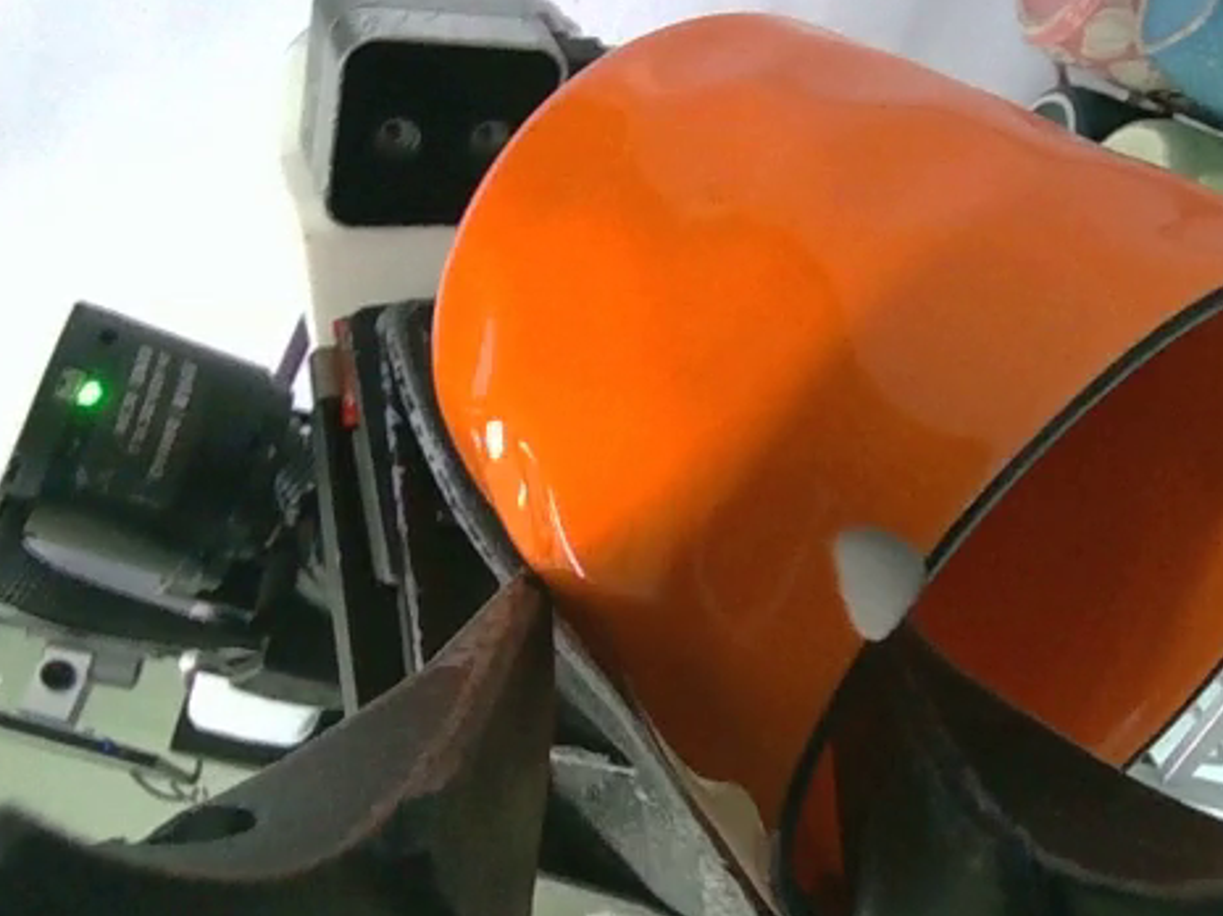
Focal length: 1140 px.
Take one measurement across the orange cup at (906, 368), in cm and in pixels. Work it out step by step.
True size: about 11.9 cm
Endpoints: (647, 38), (1177, 712)
Size in the image = sqrt((1177 - 647)^2 + (712 - 38)^2) = 857 px
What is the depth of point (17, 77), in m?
0.664
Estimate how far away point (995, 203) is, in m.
0.115
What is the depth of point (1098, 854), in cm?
6.5
